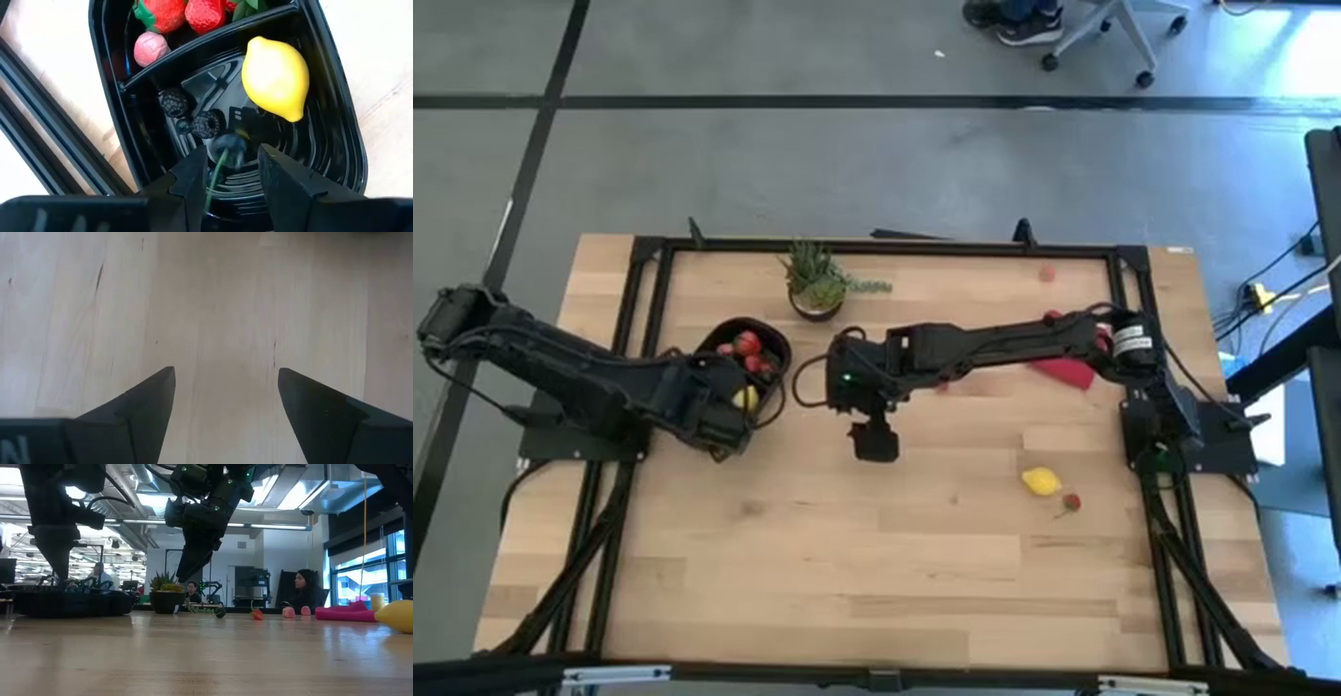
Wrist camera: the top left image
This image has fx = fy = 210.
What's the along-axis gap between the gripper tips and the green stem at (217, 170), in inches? Close to 2.3 in.
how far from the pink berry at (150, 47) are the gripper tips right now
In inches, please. I'd put it at 4.6 in.
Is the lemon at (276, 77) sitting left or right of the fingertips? I'm going with right.
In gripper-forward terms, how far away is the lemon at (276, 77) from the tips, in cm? 4.2 cm from the fingertips.
